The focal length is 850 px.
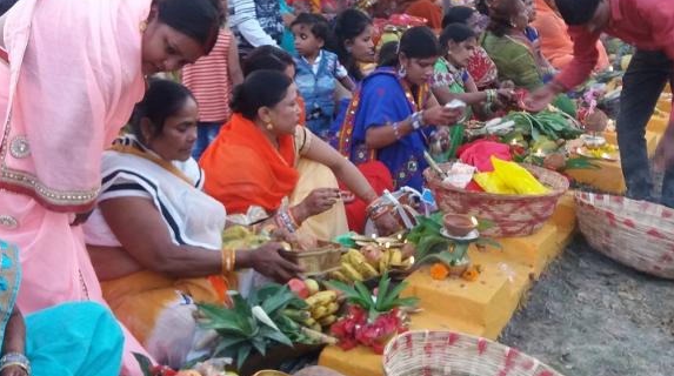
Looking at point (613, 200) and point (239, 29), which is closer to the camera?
point (613, 200)

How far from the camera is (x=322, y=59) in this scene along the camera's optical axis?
595cm

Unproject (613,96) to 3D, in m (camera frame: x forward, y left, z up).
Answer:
(6.89, -2.26, 0.74)

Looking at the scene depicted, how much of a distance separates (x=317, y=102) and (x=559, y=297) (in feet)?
8.01

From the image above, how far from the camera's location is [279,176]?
4.04 metres

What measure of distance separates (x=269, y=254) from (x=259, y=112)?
940 millimetres

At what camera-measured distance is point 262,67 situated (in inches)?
193

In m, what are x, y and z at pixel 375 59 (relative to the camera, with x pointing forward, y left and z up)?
(6.72, -0.31, 1.03)

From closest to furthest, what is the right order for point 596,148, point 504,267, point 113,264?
1. point 113,264
2. point 504,267
3. point 596,148

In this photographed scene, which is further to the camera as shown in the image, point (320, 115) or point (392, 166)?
point (320, 115)

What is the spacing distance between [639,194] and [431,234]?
5.72 feet

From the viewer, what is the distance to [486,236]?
4.03 m

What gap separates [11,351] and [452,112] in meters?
2.76

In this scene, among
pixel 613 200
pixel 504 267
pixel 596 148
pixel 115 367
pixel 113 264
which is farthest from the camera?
pixel 596 148

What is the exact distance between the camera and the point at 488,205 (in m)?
3.96

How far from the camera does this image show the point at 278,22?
598cm

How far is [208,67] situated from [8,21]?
2.50 m

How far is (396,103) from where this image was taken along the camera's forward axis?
4740 mm

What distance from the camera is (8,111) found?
8.66 feet

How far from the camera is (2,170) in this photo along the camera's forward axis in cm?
267

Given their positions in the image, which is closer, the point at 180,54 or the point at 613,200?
the point at 180,54

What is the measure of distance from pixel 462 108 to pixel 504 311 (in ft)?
4.57

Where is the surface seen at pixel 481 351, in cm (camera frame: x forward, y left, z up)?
(303, -51, -58)
